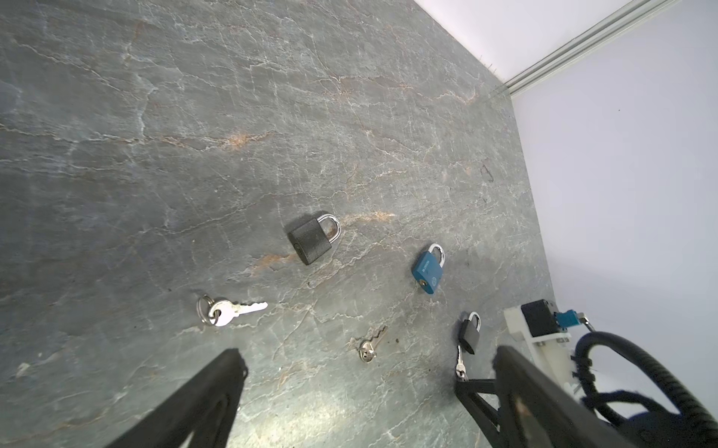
<question>Report the 3D vector pointing from the gripper's fingertips to the small key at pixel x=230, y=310. Axes: x right, y down, z forward. Units: inches.</question>
<answer>(-3.8, 0.4, 3.6)</answer>
